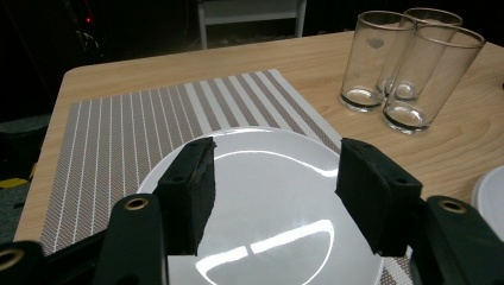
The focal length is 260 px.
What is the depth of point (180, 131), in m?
0.307
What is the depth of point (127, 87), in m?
0.379
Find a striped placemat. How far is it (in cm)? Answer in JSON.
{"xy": [126, 127], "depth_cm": 31.0}
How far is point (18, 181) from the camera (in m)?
1.011
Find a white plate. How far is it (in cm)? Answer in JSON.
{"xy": [284, 239], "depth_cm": 20.6}
